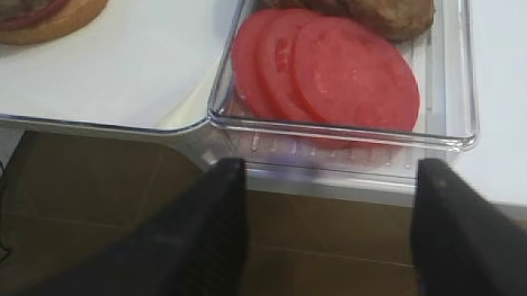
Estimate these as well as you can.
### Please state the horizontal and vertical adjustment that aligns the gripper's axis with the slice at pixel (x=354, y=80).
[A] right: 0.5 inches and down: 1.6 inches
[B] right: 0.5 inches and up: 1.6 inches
[A]

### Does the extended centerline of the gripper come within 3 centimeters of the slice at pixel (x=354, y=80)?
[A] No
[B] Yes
[A]

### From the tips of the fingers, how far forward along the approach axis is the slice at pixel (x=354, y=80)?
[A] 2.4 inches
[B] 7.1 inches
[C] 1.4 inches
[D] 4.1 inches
[B]

